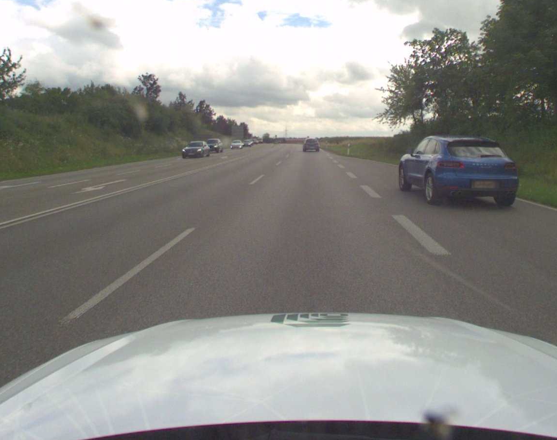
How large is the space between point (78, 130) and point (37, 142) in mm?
8900

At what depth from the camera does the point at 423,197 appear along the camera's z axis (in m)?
11.8

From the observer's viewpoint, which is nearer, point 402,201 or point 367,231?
point 367,231

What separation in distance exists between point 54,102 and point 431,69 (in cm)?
3652

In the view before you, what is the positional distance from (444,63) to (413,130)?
5.93 m

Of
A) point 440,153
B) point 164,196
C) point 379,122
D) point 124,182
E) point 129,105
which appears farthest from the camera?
point 129,105

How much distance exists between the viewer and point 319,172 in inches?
817

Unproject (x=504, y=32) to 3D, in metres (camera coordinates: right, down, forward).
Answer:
(11.16, -8.99, 21.41)

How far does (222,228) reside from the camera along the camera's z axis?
822 centimetres

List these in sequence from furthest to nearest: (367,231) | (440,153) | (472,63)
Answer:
(472,63)
(440,153)
(367,231)

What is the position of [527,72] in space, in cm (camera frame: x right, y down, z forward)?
(1210, -698, 2136)

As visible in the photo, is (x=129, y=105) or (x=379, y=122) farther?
(x=129, y=105)

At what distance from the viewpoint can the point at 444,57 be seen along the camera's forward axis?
108 ft

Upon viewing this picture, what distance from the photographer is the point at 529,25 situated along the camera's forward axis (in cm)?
2157

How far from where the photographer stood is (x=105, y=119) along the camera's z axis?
45913 mm

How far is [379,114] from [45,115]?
3124cm

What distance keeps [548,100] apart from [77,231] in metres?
24.9

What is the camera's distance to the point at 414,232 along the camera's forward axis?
751 cm

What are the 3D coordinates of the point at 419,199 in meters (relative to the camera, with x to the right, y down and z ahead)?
(3.48, -0.52, 11.51)

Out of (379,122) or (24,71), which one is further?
(379,122)

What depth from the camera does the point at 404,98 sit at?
132ft

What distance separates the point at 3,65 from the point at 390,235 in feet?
127

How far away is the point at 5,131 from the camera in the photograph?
30655 millimetres
